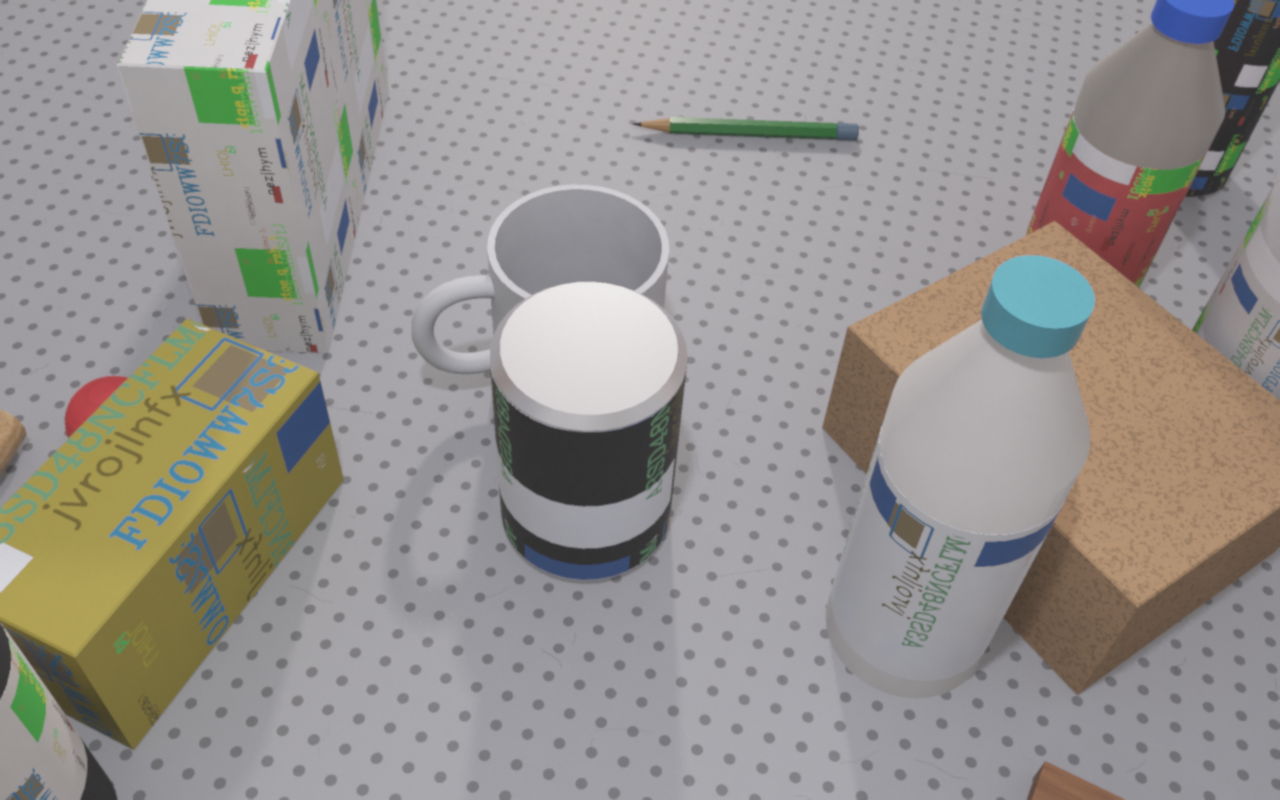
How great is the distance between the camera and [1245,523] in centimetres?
47.5

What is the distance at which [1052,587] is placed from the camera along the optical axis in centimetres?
48.8

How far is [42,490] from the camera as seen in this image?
45.7cm

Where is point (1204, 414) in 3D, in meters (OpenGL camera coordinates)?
(0.229, -0.006, -0.509)

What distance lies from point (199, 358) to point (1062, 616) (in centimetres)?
35.6

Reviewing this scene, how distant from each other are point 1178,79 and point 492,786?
16.10 inches

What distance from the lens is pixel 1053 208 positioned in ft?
2.00

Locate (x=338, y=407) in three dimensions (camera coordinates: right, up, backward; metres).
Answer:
(-0.140, -0.003, -0.582)

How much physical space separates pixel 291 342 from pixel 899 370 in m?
0.28

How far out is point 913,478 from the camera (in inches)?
16.10

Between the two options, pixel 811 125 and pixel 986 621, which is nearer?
pixel 986 621

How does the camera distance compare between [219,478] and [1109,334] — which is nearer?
[219,478]

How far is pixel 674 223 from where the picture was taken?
672 millimetres

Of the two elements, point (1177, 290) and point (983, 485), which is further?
point (1177, 290)

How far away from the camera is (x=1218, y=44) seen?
0.63 m

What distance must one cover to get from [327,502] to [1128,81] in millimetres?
396

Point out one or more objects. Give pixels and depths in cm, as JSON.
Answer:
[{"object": "bottle", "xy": [1138, 137], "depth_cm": 55.2}]

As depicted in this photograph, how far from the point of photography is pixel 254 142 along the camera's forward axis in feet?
1.65
